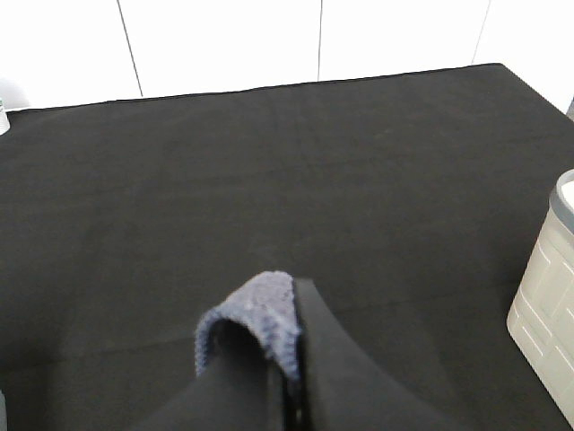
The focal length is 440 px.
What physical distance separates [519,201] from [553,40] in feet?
2.216

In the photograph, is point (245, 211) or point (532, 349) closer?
point (532, 349)

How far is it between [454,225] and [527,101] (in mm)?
431

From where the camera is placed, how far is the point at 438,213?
2.232 feet

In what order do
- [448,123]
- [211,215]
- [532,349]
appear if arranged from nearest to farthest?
[532,349] < [211,215] < [448,123]

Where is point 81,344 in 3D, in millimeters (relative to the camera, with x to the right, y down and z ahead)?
(-241, 175, 528)

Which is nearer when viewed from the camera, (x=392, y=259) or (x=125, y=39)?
(x=392, y=259)

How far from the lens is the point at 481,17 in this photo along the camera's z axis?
1.046 meters

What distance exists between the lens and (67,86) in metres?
0.947

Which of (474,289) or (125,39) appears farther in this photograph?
(125,39)

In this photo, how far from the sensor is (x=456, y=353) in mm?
510

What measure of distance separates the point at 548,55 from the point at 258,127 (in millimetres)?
820

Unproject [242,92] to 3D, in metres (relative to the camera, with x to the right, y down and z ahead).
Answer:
(-0.094, -0.229, 0.977)

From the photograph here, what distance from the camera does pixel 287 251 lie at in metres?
0.629

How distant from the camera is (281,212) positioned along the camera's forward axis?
2.257 ft

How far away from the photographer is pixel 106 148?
0.827 metres

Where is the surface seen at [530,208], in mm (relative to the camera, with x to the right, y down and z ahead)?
(375, 20, 682)

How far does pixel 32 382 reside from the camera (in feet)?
1.626

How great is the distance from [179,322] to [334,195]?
311 mm

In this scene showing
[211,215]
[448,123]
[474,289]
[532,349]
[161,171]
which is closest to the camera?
[532,349]

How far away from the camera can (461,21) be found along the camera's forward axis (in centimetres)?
104.0

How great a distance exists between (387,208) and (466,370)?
0.264m

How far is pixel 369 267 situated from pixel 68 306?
396 mm
